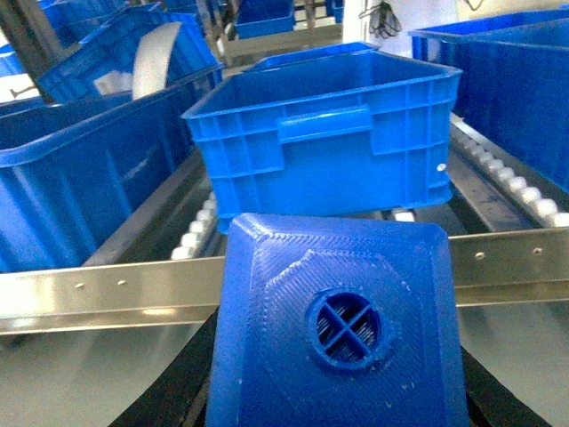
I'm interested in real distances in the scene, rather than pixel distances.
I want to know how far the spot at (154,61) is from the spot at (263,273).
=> roughly 817 millimetres
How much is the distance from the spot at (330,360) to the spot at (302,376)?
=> roughly 5 millimetres
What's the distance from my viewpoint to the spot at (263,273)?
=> roughly 63 millimetres
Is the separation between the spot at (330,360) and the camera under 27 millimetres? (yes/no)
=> no
